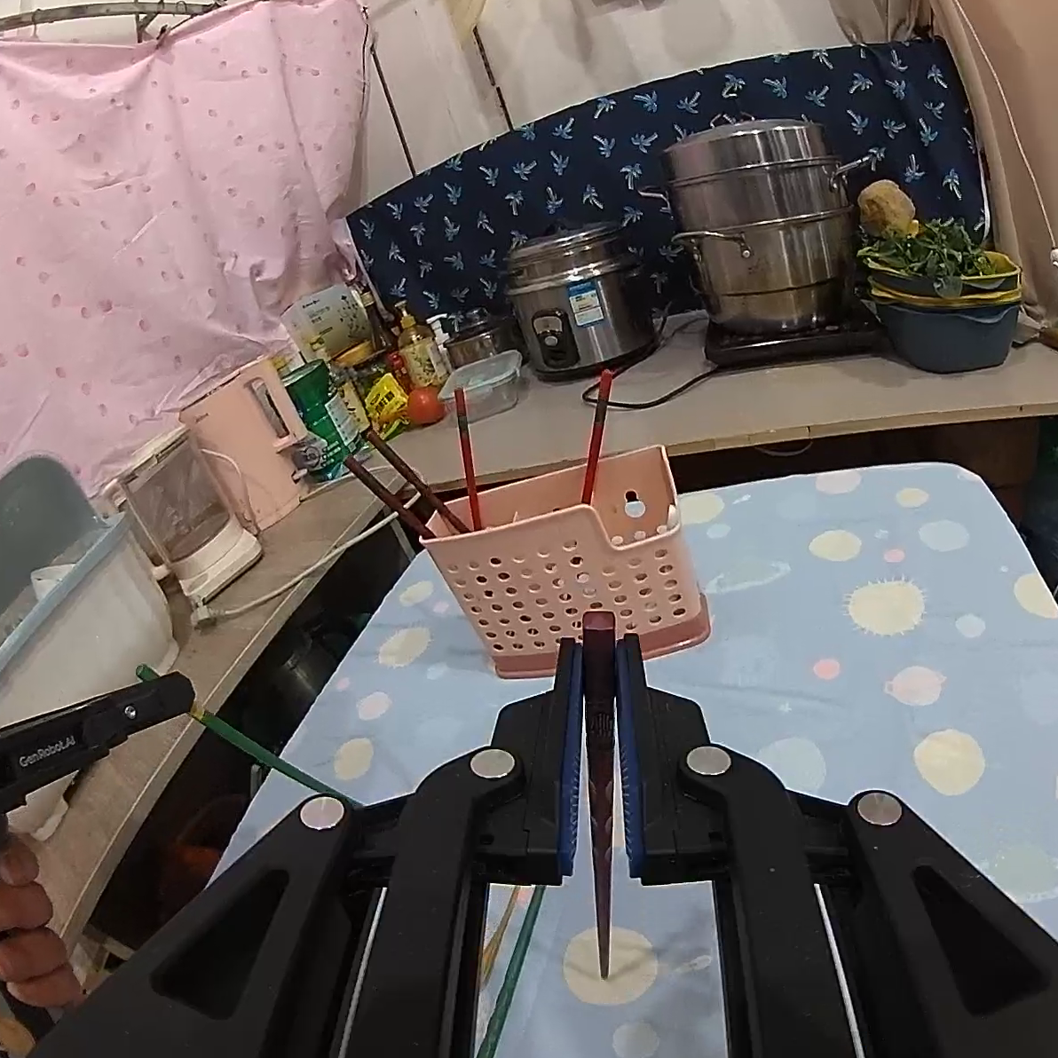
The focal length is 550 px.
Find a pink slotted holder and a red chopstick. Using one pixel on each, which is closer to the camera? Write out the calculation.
Pink slotted holder: pixel (550, 558), depth ~ 38.2 cm
Red chopstick: pixel (471, 490), depth ~ 42.6 cm
Compare the depths: 38.2 < 42.6
Answer: pink slotted holder
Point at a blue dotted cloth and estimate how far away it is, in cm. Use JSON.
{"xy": [890, 643], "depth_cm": 35.4}
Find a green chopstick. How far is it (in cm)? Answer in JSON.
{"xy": [531, 915], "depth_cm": 26.4}
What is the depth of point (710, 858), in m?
0.061
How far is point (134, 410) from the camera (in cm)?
65.7
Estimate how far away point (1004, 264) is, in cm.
53.7
